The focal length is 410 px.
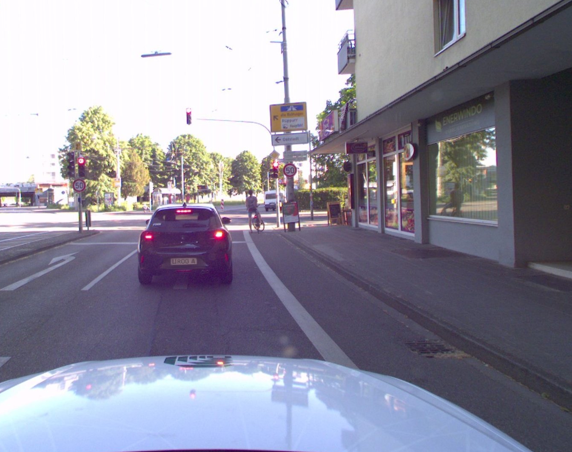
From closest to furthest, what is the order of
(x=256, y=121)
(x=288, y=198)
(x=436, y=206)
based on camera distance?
(x=436, y=206), (x=256, y=121), (x=288, y=198)

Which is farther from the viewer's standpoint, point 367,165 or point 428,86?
point 367,165

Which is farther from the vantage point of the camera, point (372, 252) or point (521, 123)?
point (372, 252)

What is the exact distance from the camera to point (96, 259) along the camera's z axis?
9.91 metres

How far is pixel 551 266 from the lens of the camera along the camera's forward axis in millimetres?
7621

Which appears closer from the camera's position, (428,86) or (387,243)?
(428,86)

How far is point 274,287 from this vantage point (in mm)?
7213

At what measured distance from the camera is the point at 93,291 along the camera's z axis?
20.8ft

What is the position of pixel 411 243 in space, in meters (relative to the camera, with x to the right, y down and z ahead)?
(3.00, 0.41, 11.65)

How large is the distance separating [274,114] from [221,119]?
3.91 metres

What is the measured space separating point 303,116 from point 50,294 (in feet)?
45.0

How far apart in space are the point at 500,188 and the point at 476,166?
7.73 feet

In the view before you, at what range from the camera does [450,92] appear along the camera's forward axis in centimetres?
850

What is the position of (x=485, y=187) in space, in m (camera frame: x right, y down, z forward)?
(4.18, -0.88, 10.26)

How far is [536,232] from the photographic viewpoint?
26.9 feet

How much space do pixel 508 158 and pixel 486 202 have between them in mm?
2316

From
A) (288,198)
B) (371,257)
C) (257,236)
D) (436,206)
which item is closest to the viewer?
(371,257)

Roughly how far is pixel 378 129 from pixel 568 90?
5.27m

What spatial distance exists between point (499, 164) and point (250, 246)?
22.2ft

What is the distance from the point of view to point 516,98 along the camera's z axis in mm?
7986

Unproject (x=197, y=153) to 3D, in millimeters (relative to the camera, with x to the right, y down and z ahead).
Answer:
(-16405, -12960, 72334)

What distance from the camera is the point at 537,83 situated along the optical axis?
8.02 meters

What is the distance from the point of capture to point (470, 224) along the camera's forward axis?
32.1 ft
